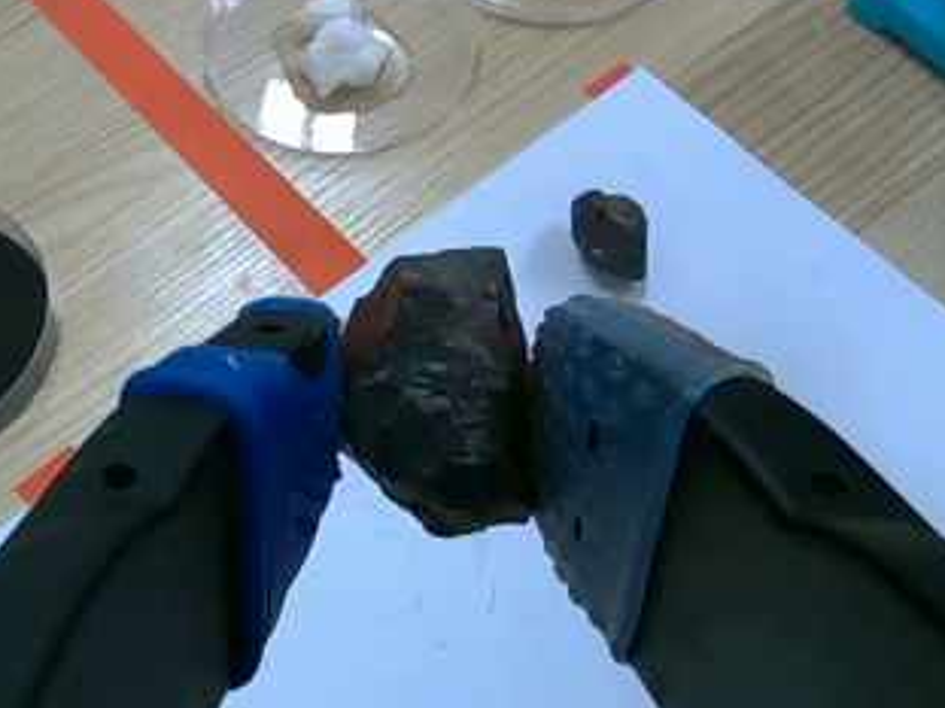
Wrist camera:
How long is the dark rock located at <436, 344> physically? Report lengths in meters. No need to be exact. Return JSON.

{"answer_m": 0.03}

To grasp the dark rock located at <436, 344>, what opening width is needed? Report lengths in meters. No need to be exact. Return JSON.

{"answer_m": 0.02}

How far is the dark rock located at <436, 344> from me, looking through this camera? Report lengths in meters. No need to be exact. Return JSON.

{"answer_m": 0.14}

